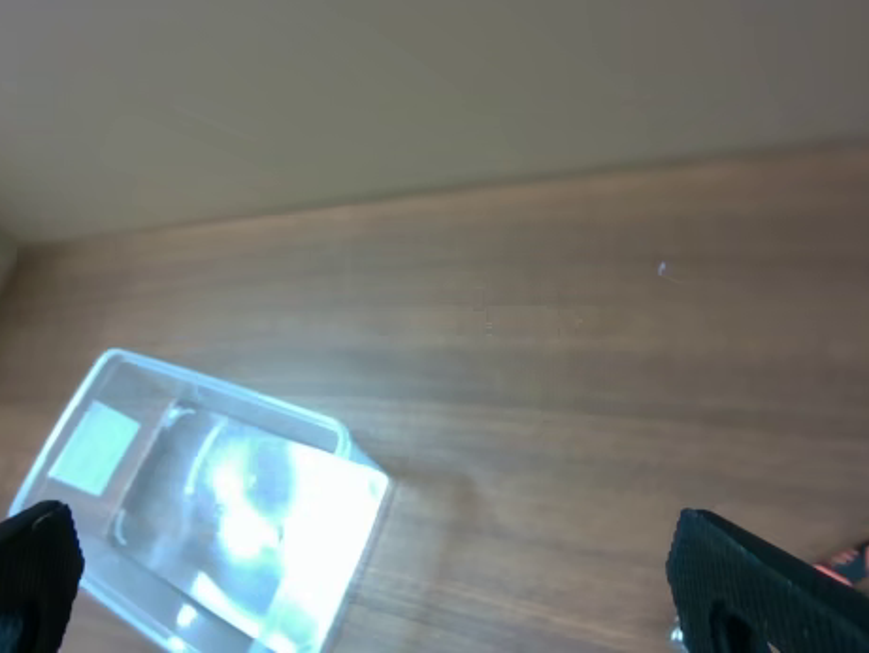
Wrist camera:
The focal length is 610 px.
Longest visible extent of the white label? (in metres)
0.081 metres

How far away from the viewer does the white label sit? (in metres)
0.595 metres

